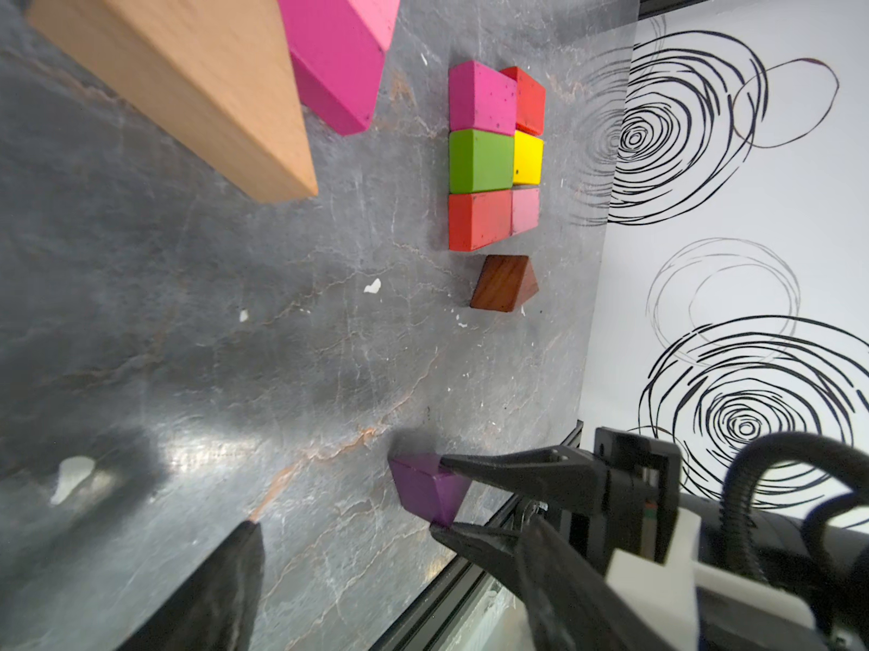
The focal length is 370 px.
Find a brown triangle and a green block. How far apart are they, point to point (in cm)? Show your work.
Brown triangle: pixel (507, 286), depth ≈ 24.0 cm
Green block: pixel (481, 152), depth ≈ 20.0 cm
Offset in the image plane ≈ 7.0 cm
Depth offset = 24.0 - 20.0 = 4.0 cm
Distance = sqrt(offset in the image plane^2 + depth offset^2) = sqrt(7.0^2 + 4.0^2) = 8.1 cm
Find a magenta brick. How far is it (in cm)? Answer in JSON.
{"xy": [481, 91], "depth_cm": 19.1}
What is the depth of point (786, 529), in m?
0.162
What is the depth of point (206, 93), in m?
0.073
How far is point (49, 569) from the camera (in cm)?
8.5
